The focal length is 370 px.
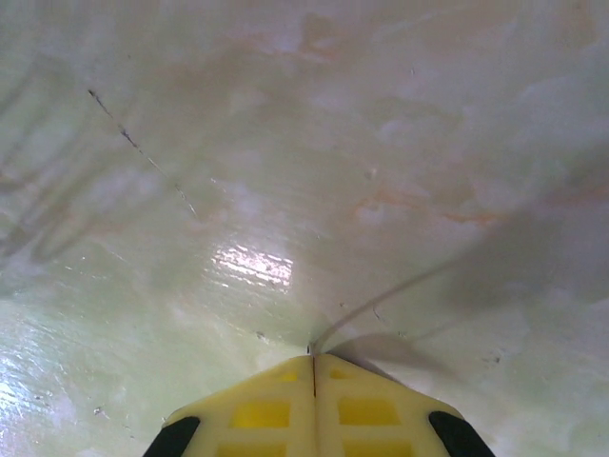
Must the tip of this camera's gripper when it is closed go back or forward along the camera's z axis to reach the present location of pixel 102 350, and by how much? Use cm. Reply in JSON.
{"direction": "forward", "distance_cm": 2.9}

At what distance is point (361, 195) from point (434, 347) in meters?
0.04

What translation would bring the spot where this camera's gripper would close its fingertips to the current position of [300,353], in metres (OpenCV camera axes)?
(-0.004, -0.001, 0.013)

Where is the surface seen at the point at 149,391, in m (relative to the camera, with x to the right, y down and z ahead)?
(-0.053, 0.054, 0.123)

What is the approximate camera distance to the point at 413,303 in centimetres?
9.4

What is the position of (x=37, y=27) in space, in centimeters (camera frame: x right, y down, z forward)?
(-6.7, -5.0, 9.1)

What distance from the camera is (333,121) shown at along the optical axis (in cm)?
8.4

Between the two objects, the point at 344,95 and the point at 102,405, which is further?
the point at 102,405

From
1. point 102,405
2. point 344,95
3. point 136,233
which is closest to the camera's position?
point 344,95

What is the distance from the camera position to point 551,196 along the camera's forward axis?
8.0 centimetres

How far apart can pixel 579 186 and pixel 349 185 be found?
4.9 cm

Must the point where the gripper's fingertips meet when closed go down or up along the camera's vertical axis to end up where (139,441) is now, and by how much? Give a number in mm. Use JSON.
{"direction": "down", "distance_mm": 40}

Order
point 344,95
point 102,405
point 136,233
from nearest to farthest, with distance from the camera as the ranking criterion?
point 344,95, point 136,233, point 102,405

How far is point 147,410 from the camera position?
0.13m

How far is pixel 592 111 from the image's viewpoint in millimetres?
73

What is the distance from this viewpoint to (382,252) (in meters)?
0.09

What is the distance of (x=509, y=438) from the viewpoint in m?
0.10

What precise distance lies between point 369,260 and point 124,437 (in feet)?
0.37

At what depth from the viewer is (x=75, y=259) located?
112mm

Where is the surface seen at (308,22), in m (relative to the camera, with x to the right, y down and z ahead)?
(0.000, -0.044, 0.079)

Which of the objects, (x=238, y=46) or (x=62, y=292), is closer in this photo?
(x=238, y=46)

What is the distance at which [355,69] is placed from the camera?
3.14 inches

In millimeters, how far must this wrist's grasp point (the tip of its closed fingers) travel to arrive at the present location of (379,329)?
21

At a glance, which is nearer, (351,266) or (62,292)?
(351,266)

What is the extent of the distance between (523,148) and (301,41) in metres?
0.05
